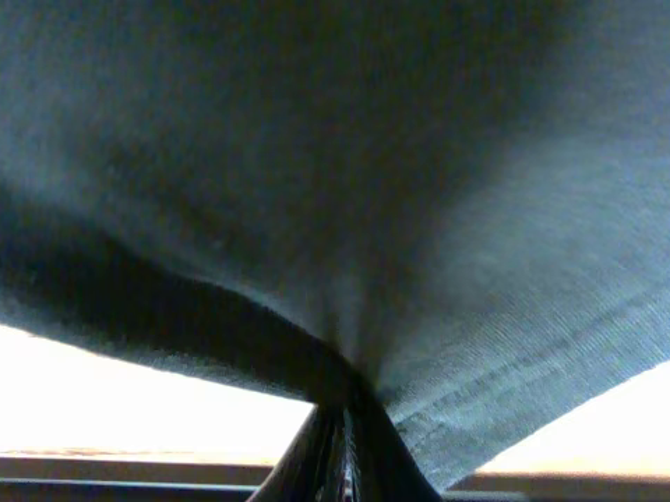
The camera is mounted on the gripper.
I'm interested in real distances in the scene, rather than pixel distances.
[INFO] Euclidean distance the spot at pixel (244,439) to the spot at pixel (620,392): 4 in
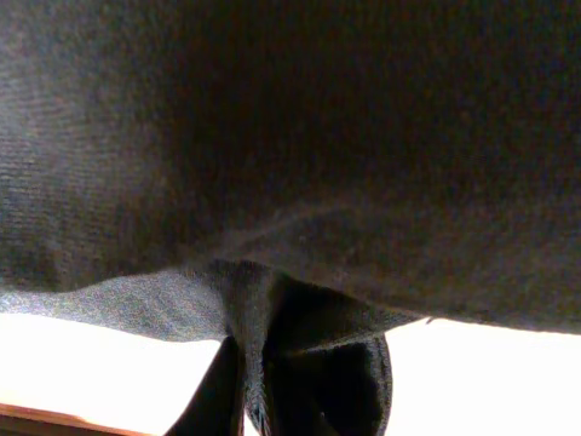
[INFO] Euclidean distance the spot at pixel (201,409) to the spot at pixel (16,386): 7 in
